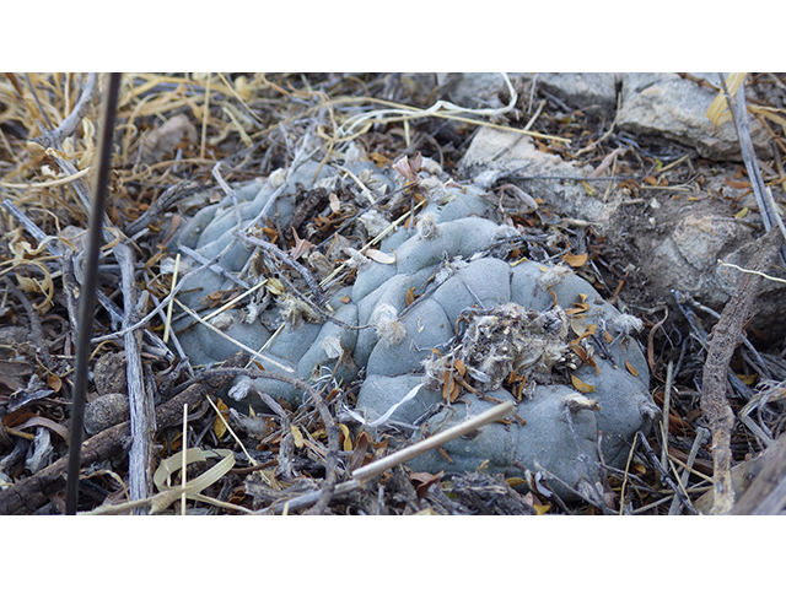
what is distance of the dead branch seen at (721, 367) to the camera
8.8 in.
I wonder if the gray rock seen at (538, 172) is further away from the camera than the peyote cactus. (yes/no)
Yes.
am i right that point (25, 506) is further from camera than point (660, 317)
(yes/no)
No.
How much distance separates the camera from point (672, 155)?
11.5 in.
